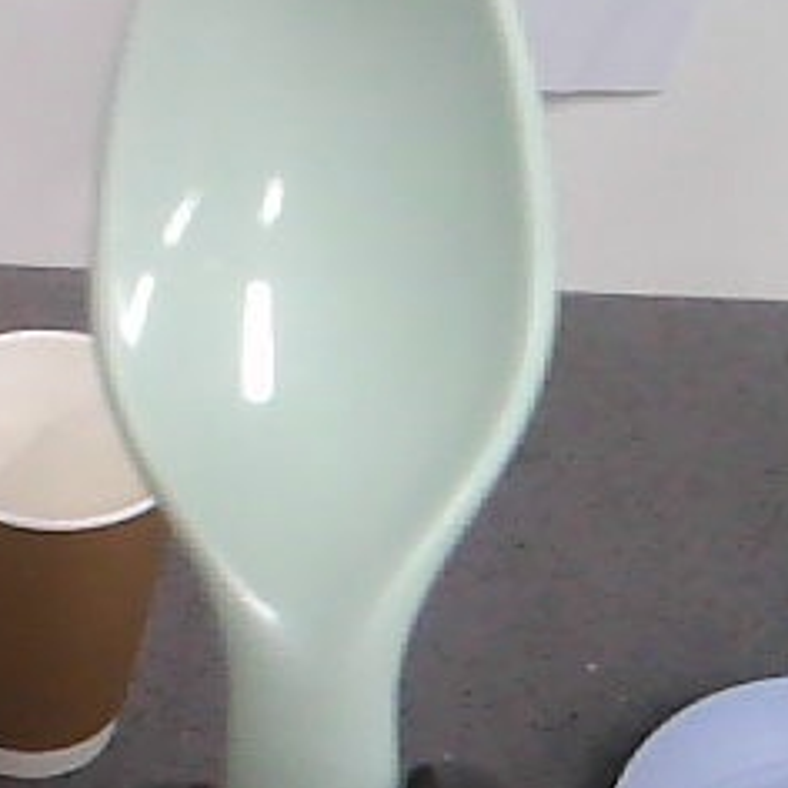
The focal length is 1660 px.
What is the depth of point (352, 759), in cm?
11.2
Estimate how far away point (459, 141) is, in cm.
13.4
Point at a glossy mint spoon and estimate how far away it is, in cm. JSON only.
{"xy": [325, 218], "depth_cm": 13.4}
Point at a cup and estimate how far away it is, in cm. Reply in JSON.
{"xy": [45, 535], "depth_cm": 46.1}
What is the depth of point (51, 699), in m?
0.520
